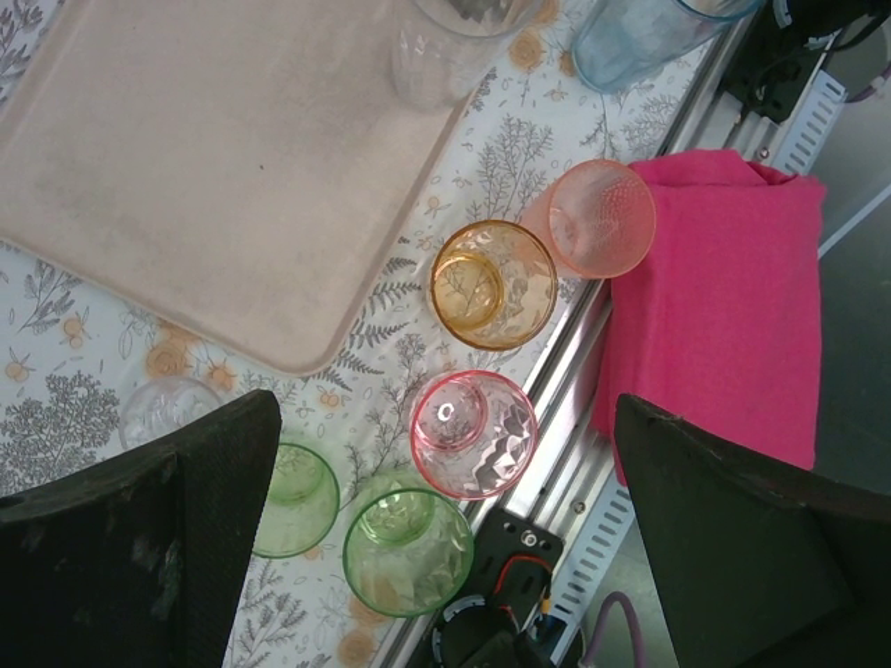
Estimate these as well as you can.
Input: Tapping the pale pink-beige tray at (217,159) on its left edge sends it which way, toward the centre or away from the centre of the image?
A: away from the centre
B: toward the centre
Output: B
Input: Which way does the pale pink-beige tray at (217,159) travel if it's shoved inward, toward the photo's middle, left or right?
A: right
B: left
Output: A
